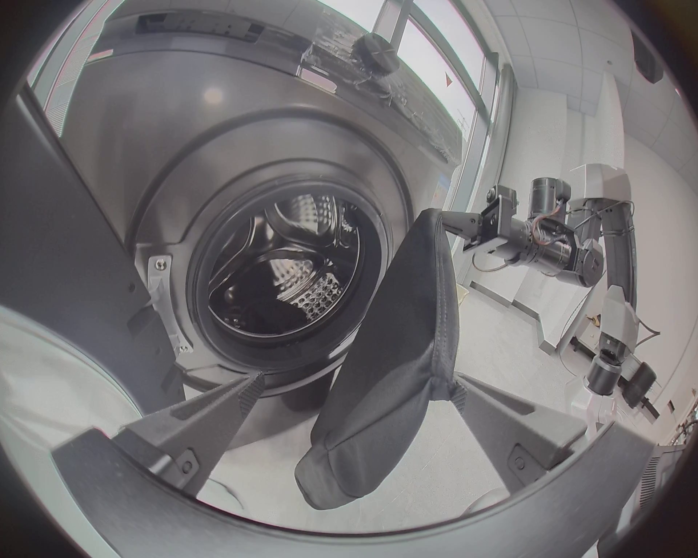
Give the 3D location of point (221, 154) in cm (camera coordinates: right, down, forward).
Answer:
(-11.3, -11.1, 12.9)

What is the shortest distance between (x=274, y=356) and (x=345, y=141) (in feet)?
1.160

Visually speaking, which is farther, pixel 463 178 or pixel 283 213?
pixel 463 178

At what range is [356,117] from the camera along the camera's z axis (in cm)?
17.9

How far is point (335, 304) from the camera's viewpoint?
1.437ft

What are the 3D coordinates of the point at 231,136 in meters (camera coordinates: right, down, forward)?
(-0.104, -0.125, 0.125)

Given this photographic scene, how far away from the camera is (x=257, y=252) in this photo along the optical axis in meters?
0.486

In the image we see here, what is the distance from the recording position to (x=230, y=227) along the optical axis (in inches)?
6.50

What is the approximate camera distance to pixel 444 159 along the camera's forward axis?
30.8cm

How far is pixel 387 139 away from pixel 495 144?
233.4 centimetres

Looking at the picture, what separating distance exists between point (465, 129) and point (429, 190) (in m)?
1.909

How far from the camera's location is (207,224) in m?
0.152

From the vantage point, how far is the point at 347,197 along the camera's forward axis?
0.233m

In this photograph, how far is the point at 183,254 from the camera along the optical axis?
148 millimetres

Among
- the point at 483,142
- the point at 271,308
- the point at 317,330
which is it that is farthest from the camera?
the point at 483,142

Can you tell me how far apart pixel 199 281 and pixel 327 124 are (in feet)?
0.711

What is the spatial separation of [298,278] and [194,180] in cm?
50.7

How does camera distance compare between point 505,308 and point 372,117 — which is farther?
point 505,308

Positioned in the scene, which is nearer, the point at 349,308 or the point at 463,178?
the point at 349,308

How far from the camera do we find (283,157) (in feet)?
0.548

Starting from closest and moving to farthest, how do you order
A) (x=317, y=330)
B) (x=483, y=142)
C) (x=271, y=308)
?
(x=317, y=330)
(x=271, y=308)
(x=483, y=142)

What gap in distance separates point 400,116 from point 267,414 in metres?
0.594

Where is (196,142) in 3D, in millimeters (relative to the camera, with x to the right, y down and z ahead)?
(-127, -114, 109)
